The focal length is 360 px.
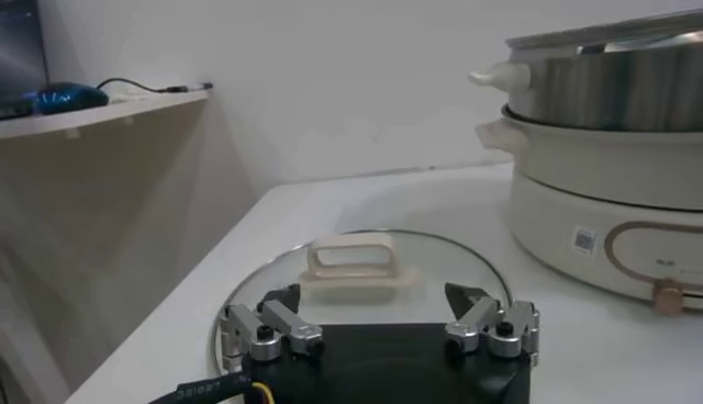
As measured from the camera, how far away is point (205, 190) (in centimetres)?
78.0

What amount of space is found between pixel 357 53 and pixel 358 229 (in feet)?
1.126

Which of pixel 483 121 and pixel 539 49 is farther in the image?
pixel 483 121

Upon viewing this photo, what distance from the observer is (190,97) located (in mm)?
646

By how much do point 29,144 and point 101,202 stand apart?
0.637 ft

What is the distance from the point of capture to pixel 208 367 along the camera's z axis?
0.985 feet

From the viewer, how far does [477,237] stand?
0.438 meters

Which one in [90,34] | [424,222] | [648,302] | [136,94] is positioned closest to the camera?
[648,302]

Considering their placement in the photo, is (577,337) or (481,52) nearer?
(577,337)

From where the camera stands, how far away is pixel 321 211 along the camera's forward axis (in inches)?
23.09

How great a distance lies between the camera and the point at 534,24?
60.1cm

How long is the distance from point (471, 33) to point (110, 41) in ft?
2.248

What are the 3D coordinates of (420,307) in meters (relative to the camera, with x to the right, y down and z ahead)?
(0.060, 0.094, 0.333)

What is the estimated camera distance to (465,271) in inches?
14.71

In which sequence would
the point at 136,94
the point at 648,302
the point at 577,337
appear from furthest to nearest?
1. the point at 136,94
2. the point at 648,302
3. the point at 577,337

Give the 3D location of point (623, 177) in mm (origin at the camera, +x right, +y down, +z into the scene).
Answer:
(203, -21, 270)

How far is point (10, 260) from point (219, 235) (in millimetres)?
583

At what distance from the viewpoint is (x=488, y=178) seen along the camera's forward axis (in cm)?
61.9

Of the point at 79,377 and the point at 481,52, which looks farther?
the point at 79,377

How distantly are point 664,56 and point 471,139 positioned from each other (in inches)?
17.86

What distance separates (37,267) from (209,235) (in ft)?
1.616

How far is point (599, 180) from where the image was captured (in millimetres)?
285

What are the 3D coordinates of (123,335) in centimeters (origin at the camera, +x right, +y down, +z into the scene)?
(-62.1, 34.8, 95.8)
